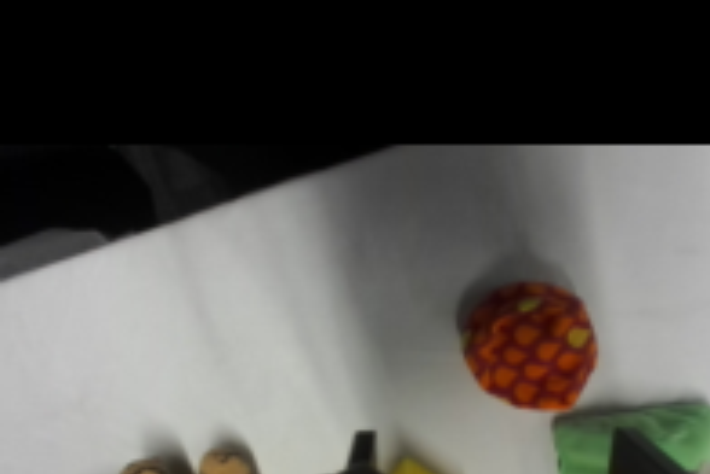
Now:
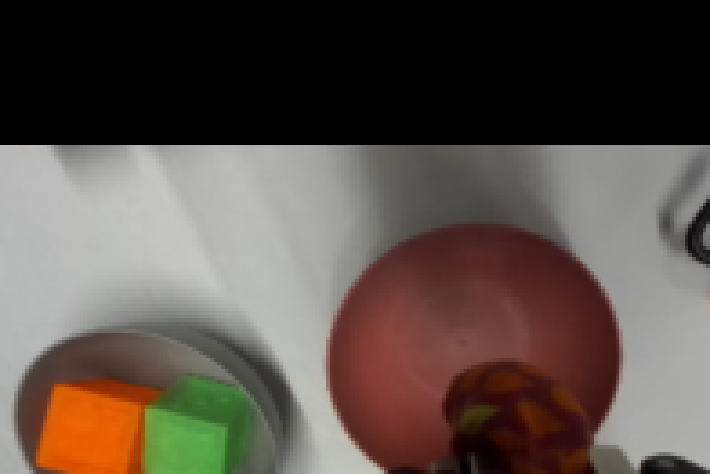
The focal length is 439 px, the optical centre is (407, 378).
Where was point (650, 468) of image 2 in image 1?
on the gripper
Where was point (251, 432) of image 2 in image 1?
out of view
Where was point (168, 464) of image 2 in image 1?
out of view
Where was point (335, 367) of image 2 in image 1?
out of view
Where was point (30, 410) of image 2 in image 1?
out of view
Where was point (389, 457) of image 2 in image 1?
out of view
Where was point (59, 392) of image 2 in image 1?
out of view
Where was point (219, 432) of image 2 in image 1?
out of view
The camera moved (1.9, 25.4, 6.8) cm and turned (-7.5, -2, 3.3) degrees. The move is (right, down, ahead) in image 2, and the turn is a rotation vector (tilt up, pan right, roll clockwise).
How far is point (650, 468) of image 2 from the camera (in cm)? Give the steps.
Same point in image 1: it moves with the camera, so can't triangulate
Depth by eye ≈ 11.3 cm
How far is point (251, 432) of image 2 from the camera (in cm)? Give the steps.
Same point in image 1: out of view, so can't triangulate
Depth by eye ≈ 34.9 cm
